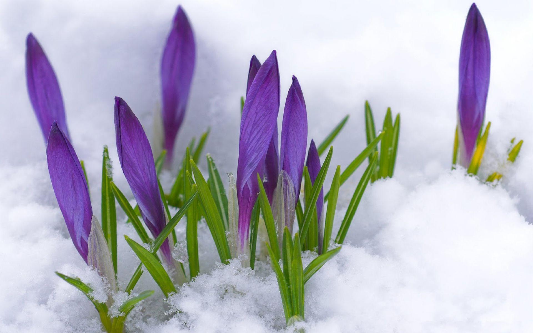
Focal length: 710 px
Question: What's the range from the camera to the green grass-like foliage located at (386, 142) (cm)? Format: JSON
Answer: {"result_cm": 27.2}

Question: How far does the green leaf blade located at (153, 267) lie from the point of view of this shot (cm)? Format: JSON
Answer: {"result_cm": 21.2}

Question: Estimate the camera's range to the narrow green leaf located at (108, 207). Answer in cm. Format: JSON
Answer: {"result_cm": 23.1}

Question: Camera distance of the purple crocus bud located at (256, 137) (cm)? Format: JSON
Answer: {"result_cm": 20.1}

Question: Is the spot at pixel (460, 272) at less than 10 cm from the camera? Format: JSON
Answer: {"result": false}

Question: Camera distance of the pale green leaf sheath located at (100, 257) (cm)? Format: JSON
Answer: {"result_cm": 21.1}

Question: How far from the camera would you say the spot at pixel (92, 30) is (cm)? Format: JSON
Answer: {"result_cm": 32.6}

